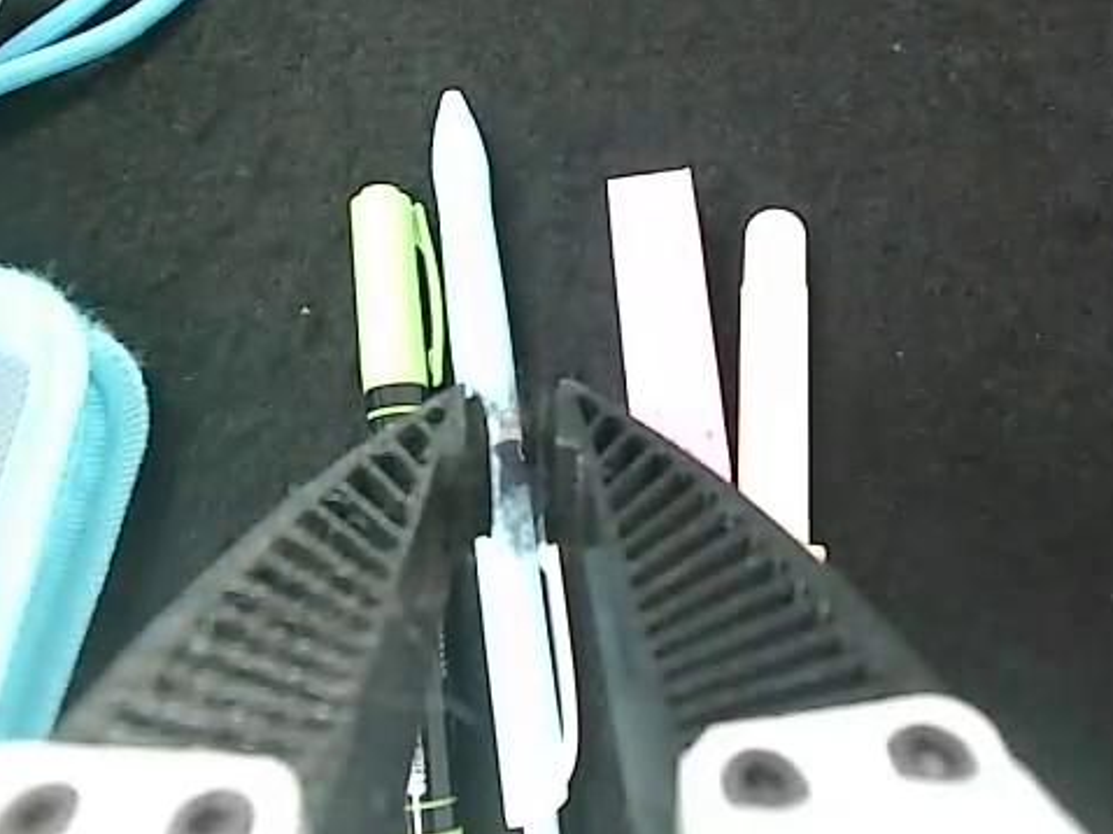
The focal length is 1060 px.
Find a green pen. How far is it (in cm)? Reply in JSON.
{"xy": [394, 299], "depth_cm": 19.9}
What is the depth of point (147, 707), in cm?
8.7
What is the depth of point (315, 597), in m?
0.099
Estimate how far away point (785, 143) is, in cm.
21.2
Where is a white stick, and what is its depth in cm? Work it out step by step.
Position in the image: (774, 355)
Edge pixels: (738, 376), (808, 376)
Span in pixels = 808 − 738 = 70 px
Physical span ≈ 1.3 cm
Depth = focal length × physical span ÷ span in pixels = 1060 × 1.3 ÷ 70 = 19.7 cm
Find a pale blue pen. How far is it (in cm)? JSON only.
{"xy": [476, 236], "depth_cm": 20.0}
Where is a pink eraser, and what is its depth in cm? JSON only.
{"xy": [664, 308], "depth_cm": 19.6}
